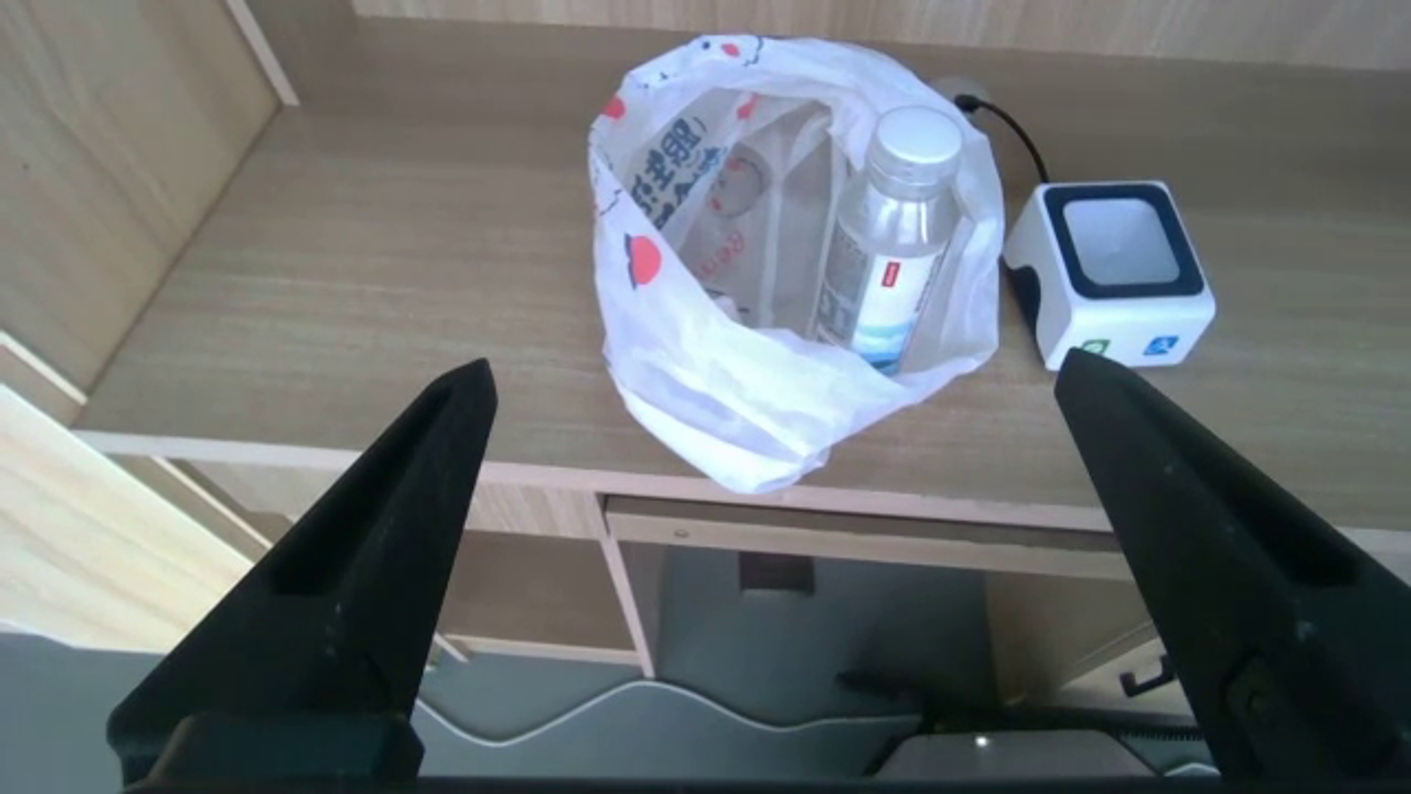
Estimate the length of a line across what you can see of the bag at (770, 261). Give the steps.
True size ≈ 25.8 cm
Edge pixels: (597, 271), (1000, 250)
Size in pixels = sqrt((1000 - 597)^2 + (271 - 250)^2) = 404 px
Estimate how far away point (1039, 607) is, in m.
0.927
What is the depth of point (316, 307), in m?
0.500
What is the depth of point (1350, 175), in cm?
60.1
